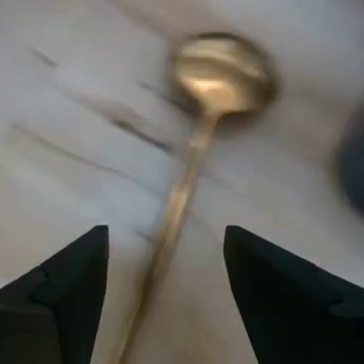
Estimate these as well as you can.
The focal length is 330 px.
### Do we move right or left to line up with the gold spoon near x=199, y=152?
Right

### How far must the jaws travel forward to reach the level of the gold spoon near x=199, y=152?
0.037 metres

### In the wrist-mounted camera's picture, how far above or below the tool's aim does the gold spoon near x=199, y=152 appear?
0.019 metres up

